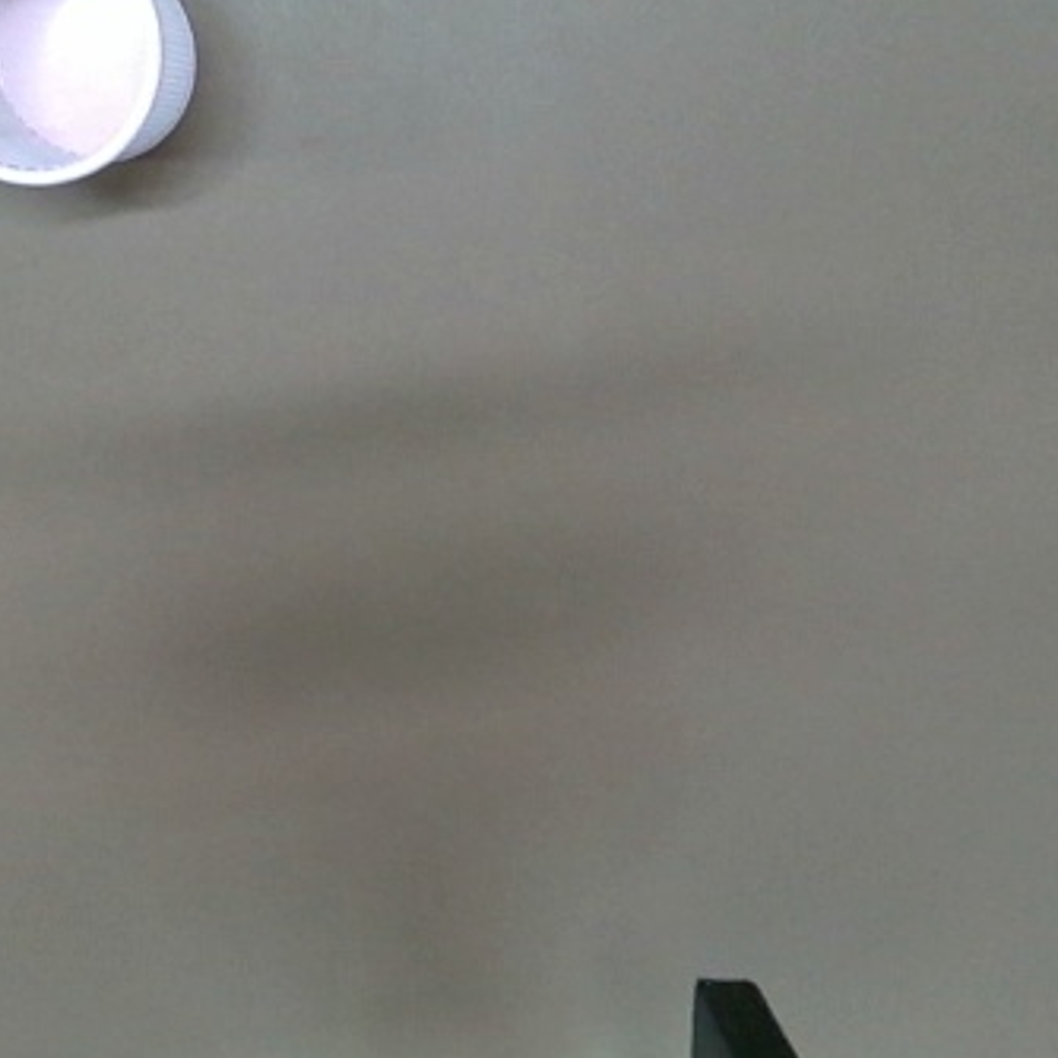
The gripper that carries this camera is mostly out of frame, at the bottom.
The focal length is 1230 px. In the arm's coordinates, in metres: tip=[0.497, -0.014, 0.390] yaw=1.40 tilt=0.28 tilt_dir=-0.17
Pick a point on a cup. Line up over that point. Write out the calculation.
Cup: pixel (39, 45)
Spot straight below the gripper: (385, 361)
Error right in the picture ≈ -0.133 m
Error up in the picture ≈ 0.131 m
Picture right, in the arm's axes = (cos(yaw), sin(yaw)) = (cos(1.40), sin(1.40)) = (0.170, 0.985)
Picture up, in the arm's axes = (-sin(yaw), cos(yaw)) = (-0.985, 0.170)
Move = error right × picture right + error up × picture up = -0.133 × (0.170, 0.985) + 0.131 × (-0.985, 0.170) = (-0.152, -0.109) m
Target = tip + move = (0.497, -0.014) + (-0.152, -0.109) = (0.345, -0.123) m
Distance to move = √((-0.152)² + (-0.109)²) = 0.187 m
Lined up already (within 0.02 m)? 0.187 ≥ 0.02, so no
